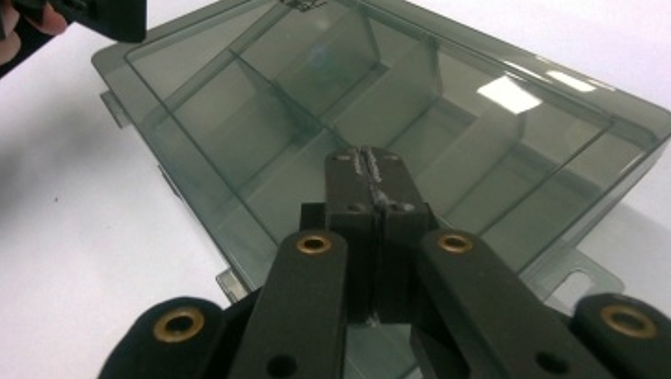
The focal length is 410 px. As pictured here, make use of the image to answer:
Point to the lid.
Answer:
(495, 108)

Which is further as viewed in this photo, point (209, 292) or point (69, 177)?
point (69, 177)

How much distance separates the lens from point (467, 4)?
243mm

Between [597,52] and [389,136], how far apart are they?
109 mm

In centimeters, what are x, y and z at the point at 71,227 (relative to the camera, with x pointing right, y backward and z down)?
(-17.4, -26.2, 2.5)

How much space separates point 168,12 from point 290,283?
375mm

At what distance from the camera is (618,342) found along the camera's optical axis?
55 mm

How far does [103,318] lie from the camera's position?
0.216 metres

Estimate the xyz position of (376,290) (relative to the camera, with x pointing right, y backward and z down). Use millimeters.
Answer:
(9, -86, 22)

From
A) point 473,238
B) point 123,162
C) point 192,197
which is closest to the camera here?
point 473,238

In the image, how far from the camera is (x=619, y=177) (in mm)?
133

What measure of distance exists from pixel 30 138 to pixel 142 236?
189mm

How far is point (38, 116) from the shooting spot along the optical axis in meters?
0.350

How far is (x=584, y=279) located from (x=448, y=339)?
0.109 meters

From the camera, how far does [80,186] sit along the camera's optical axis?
0.281m

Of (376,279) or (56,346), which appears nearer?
(376,279)

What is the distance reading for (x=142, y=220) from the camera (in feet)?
0.799

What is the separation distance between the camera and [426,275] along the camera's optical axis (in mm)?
73
